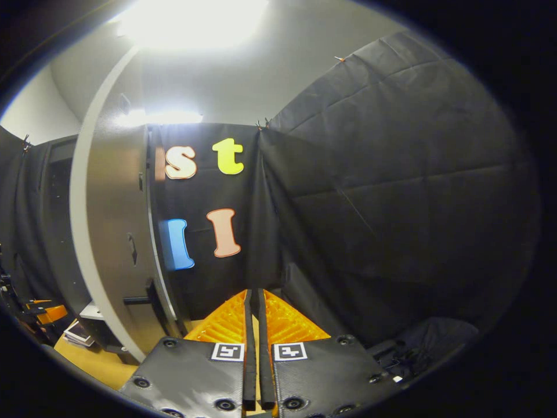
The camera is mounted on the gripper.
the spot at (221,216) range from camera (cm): 104
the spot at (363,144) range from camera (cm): 55
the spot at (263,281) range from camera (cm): 108
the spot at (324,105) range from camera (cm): 66
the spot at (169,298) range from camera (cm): 39
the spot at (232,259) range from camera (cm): 105
